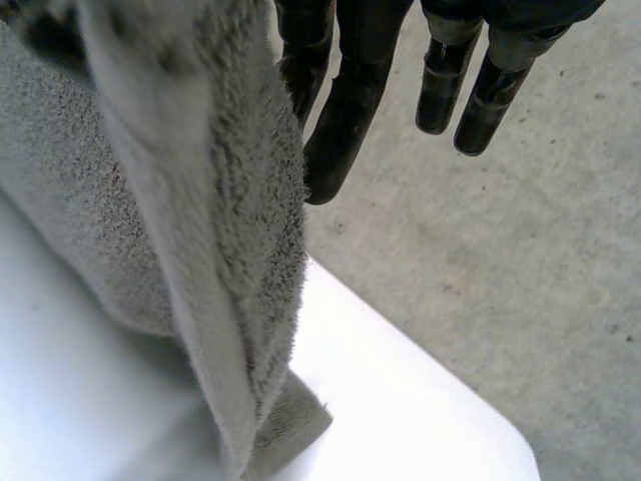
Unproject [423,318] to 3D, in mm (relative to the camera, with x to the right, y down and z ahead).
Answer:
(175, 133, 651)

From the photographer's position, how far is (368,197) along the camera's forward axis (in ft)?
2.165

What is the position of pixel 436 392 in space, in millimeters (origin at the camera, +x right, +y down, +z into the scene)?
(167, 218, 552)

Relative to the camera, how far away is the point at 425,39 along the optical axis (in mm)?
600

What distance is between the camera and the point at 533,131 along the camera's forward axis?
56.4 cm

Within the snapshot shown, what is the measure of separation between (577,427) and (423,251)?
347mm

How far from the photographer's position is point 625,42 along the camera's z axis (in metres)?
0.516

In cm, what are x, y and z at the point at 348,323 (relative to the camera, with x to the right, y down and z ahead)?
(4.5, 12.4, 57.2)

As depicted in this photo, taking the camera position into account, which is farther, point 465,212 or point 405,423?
point 465,212

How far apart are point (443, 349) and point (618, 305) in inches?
9.98

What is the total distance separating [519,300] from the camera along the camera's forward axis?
596mm

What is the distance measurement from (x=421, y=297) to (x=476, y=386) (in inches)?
6.56

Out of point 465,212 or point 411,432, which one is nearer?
point 411,432

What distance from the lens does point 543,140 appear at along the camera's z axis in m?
0.561

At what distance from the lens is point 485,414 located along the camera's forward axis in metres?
0.588

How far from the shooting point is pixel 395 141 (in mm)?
634

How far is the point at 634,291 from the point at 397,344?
1.106 feet

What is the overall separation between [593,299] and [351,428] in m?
0.417

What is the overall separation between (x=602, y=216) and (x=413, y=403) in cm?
37.0

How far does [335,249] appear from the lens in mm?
690

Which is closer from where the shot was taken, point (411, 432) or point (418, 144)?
point (411, 432)
